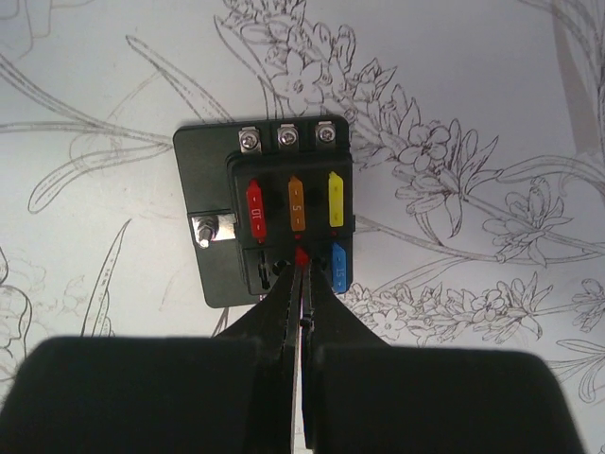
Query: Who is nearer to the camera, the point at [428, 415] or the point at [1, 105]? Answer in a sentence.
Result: In the comparison between the point at [428, 415] and the point at [1, 105], the closer to the camera is the point at [428, 415].
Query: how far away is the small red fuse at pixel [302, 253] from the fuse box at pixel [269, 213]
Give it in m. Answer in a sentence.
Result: The vector from the fuse box at pixel [269, 213] to the small red fuse at pixel [302, 253] has a length of 0.022 metres.
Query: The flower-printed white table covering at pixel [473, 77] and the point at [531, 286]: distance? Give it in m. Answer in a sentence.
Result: The vector from the flower-printed white table covering at pixel [473, 77] to the point at [531, 286] has a length of 0.120 metres.
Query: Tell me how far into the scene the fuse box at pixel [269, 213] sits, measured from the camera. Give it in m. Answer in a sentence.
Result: The fuse box at pixel [269, 213] sits 0.146 metres from the camera.
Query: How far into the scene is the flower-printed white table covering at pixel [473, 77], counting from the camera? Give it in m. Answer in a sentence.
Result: Relative to the camera, the flower-printed white table covering at pixel [473, 77] sits at a depth of 0.153 metres.
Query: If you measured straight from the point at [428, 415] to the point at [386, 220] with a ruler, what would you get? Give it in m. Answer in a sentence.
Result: The straight-line distance between the point at [428, 415] and the point at [386, 220] is 0.150 metres.
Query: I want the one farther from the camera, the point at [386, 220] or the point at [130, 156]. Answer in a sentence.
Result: Seen from the camera, of the point at [386, 220] and the point at [130, 156] the further one is the point at [386, 220].
